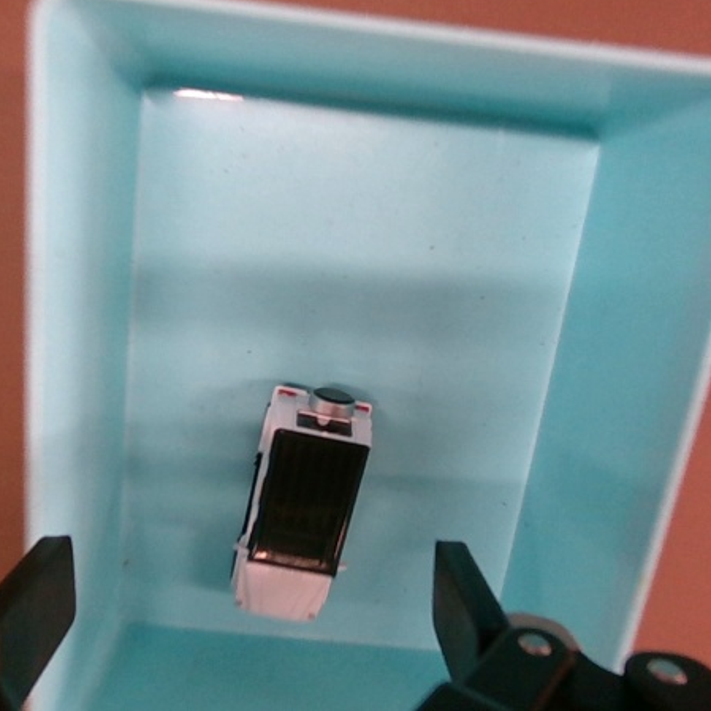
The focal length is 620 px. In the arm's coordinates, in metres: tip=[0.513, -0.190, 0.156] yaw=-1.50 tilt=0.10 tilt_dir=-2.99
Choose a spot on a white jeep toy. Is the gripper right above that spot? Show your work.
White jeep toy: at (303, 501)
Going straight down, the gripper lands at: (271, 403)
Gap right in the image ≈ 0.013 m
Gap up in the image ≈ -0.040 m
Image right, in the arm's axes = (cos(yaw), sin(yaw)) = (cos(-1.50), sin(-1.50)) = (0.071, -0.997)
Image up, in the arm's axes = (-sin(yaw), cos(yaw)) = (0.997, 0.071)
Move = gap right · image right + gap up · image up = 0.013 · (0.071, -0.997) + (-0.040) · (0.997, 0.071) = (-0.039, -0.016) m
Goal = tip + move = (0.513, -0.190) + (-0.039, -0.016) = (0.474, -0.206) m
Distance to move = √((-0.039)² + (-0.016)²) = 0.042 m
Lined up (within 0.02 m)? 0.042 ≥ 0.02, so no
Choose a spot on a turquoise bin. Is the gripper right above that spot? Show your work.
Turquoise bin: at (675, 349)
Going straight down, the gripper lands at: (271, 403)
Gap right in the image ≈ 0.153 m
Gap up in the image ≈ 0.037 m
Image right, in the arm's axes = (cos(yaw), sin(yaw)) = (cos(-1.50), sin(-1.50)) = (0.071, -0.997)
Image up, in the arm's axes = (-sin(yaw), cos(yaw)) = (0.997, 0.071)
Move = gap right · image right + gap up · image up = 0.153 · (0.071, -0.997) + 0.037 · (0.997, 0.071) = (0.048, -0.150) m
Goal = tip + move = (0.513, -0.190) + (0.048, -0.150) = (0.561, -0.340) m
Distance to move = √(0.048² + (-0.150)²) = 0.157 m
Lined up (within 0.02 m)? 0.157 ≥ 0.02, so no
